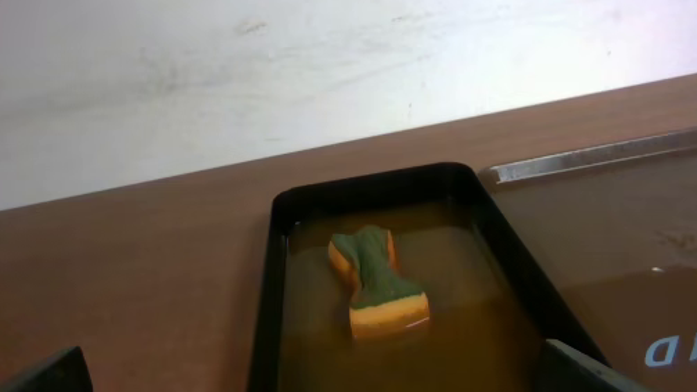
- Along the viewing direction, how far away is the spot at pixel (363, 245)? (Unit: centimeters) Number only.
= 36.3
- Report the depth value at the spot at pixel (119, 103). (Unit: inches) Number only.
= 22.5
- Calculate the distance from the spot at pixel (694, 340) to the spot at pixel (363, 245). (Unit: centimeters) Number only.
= 21.7
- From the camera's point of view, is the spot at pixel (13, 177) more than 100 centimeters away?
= no
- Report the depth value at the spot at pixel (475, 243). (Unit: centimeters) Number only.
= 38.8
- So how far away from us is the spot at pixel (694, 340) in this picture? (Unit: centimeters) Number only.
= 28.0
